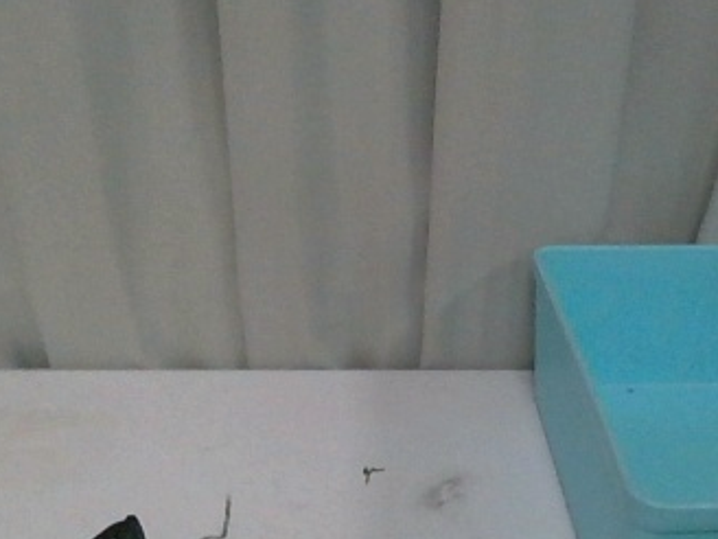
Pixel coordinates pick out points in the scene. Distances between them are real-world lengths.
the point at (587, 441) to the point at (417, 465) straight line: 130 mm
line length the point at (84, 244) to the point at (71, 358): 97 mm
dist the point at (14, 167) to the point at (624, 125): 352 mm
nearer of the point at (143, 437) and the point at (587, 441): the point at (587, 441)
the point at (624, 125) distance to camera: 513 mm
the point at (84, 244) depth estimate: 540 mm
